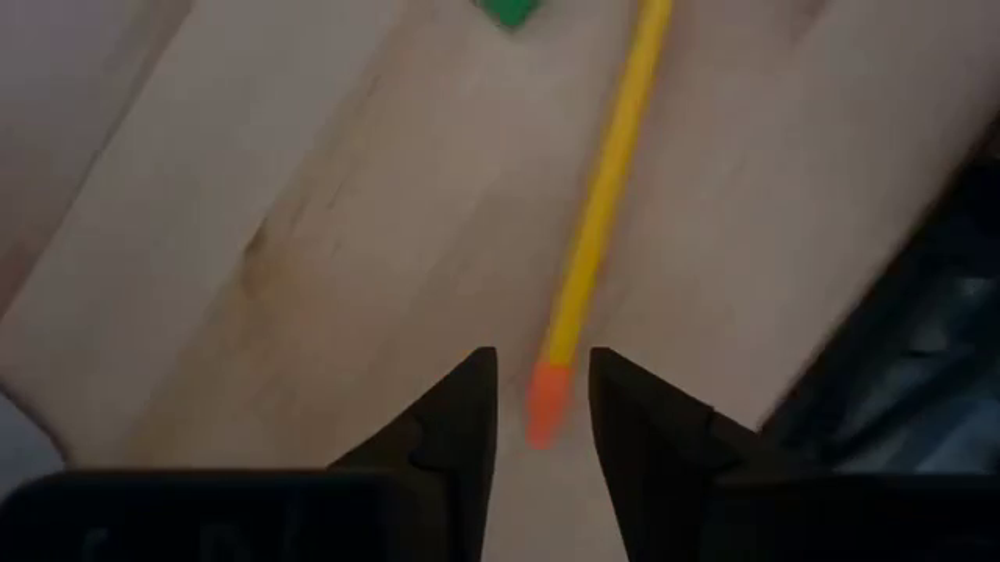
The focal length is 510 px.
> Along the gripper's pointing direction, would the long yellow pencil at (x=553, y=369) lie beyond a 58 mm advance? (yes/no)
No
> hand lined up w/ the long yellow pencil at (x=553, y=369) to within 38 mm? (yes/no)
Yes
